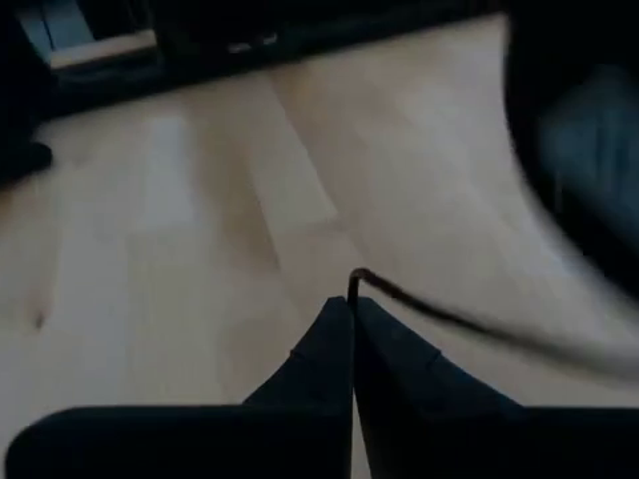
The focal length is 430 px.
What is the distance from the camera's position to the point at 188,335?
0.215 metres

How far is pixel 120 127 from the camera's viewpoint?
0.367 meters

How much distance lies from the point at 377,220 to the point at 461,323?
0.081 m

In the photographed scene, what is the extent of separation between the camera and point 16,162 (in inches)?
12.80

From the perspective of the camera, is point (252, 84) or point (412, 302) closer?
point (412, 302)

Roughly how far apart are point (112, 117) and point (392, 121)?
0.802 feet

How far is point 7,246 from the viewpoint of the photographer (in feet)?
0.902

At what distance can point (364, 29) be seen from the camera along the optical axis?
42.7cm

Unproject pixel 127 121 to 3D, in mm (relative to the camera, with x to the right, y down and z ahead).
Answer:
(-167, -102, 372)

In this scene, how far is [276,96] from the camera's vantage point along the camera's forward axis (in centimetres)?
37.5

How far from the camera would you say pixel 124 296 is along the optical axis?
237 mm

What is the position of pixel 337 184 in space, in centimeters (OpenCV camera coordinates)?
(1.2, -3.6, 28.5)

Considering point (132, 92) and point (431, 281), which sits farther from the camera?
point (132, 92)

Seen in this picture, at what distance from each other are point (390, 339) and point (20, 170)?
0.354 m

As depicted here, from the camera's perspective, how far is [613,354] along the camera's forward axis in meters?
0.188

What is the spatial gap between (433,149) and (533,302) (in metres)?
0.133

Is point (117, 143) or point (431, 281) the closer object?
point (431, 281)

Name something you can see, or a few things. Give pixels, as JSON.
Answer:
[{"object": "thin cord", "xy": [439, 309]}]
